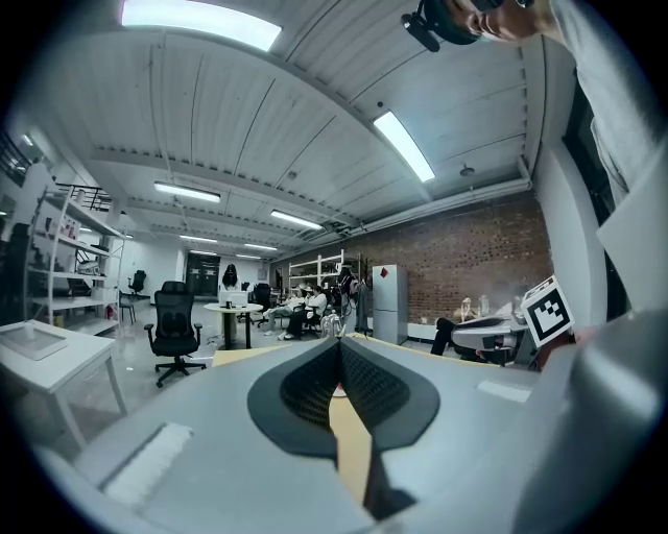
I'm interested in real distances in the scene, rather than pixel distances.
[request] How far is point column 315, row 137 to point column 318, row 162?
[reply] 1.4 feet.
[request] Does the camera see point column 270, row 125 from a shorter distance than point column 385, row 282?
[reply] Yes.
[request] Distance from camera: which is greater, point column 319, row 234 or point column 231, row 141?
[reply] Point column 319, row 234.
[request] Which is the more faraway one, point column 318, row 162 or point column 377, row 259?
[reply] Point column 377, row 259.
[request] Compute the norm of the vector from point column 319, row 234 to point column 377, row 259.
[reply] 5.7 feet.
[request] Quick one: depth of point column 315, row 137?
[reply] 5.2 feet.
